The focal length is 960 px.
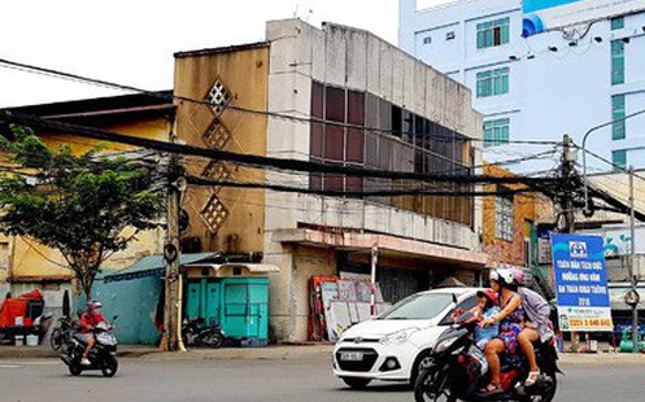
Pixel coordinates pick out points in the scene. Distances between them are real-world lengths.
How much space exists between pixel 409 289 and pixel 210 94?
11.0m

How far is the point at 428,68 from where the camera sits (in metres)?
37.0

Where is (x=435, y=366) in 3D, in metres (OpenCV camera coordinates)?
(1.17, 1.71, 9.89)

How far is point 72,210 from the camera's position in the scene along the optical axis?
87.3ft

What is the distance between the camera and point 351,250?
104 ft

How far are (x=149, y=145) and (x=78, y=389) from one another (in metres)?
5.82

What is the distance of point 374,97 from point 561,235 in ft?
30.2

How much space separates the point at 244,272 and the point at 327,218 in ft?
11.4

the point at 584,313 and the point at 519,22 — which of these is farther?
the point at 519,22

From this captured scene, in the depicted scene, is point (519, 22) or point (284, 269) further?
point (519, 22)

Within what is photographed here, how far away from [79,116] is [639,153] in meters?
40.9

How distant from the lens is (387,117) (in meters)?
33.6

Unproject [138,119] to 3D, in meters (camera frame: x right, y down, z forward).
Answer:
(-6.27, -2.76, 32.73)

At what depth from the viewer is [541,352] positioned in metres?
10.5

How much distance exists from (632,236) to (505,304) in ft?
73.5

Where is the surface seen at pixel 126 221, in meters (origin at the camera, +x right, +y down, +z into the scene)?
(-5.67, 0.58, 27.71)

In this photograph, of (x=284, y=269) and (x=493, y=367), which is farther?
(x=284, y=269)

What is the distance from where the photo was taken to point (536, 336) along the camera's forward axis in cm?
1034

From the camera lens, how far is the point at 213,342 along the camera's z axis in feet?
91.5

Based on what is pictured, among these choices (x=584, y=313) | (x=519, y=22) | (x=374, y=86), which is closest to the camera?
(x=584, y=313)

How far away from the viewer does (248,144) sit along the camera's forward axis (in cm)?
3045

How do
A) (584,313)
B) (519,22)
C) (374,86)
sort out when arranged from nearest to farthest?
(584,313) < (374,86) < (519,22)

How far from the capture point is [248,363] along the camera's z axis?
75.1 feet
